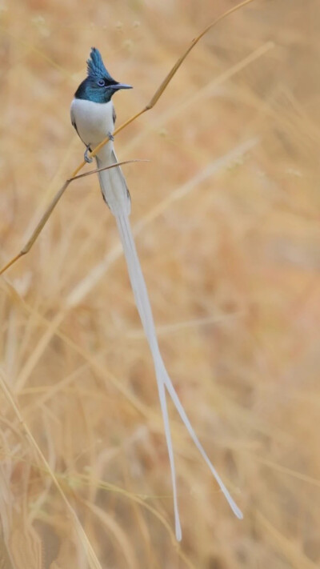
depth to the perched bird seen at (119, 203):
100.0 cm
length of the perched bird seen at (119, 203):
46.0 cm
